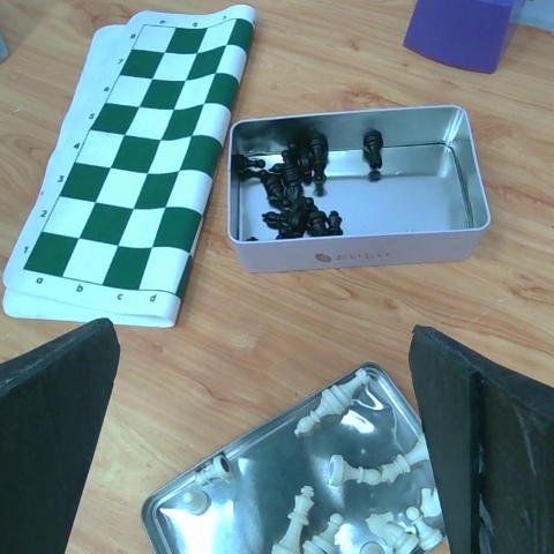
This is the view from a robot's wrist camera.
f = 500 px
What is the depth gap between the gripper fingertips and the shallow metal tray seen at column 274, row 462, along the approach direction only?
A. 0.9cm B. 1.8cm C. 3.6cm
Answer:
C
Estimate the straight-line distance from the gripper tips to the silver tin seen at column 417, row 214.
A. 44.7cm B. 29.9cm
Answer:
B
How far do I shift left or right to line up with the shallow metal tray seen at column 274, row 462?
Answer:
Right 0.1cm.
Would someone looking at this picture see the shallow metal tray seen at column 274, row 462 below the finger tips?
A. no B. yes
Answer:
B
